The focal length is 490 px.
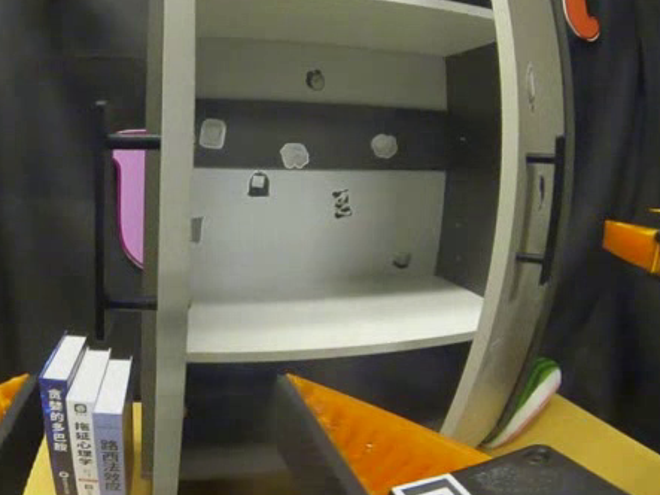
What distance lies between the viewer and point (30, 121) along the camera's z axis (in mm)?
651

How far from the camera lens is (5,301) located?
72.1 cm

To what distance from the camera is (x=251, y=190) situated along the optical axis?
2.313ft

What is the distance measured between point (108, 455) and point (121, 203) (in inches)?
18.58

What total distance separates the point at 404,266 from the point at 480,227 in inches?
6.46

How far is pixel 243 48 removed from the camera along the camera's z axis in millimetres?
649

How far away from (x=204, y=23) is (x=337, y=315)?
481mm

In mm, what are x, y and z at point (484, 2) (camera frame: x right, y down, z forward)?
(278, -400, 632)

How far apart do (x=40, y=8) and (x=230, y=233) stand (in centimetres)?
54.9

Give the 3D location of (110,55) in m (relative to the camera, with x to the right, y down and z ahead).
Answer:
(-0.349, -0.362, 0.666)

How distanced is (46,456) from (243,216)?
0.56 meters

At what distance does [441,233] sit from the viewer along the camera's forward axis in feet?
2.77

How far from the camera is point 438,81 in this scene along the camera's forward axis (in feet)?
2.54

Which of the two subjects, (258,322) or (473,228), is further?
(473,228)

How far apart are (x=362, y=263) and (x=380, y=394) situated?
250 mm

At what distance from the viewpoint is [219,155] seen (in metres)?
0.68

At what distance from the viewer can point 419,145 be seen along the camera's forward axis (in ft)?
2.58

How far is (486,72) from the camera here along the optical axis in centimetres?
67.6

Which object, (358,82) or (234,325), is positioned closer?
(234,325)

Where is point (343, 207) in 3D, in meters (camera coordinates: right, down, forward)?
(0.022, -0.070, 0.766)

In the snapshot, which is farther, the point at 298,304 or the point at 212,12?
the point at 298,304
